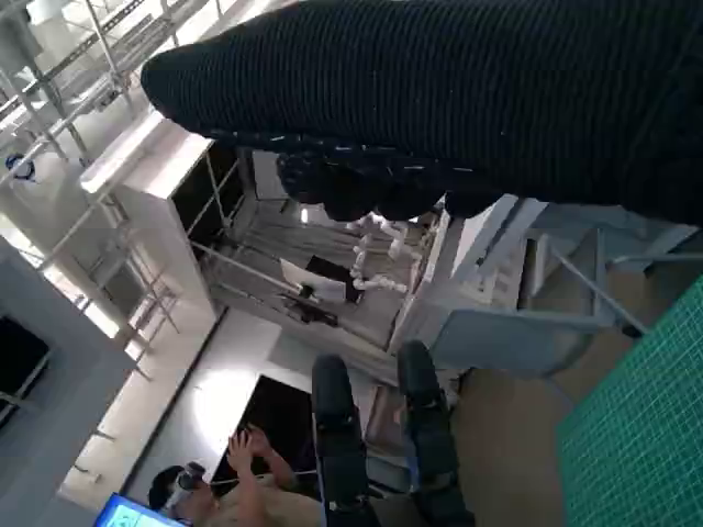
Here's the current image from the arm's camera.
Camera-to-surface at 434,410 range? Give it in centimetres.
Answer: That's 17.2 cm.
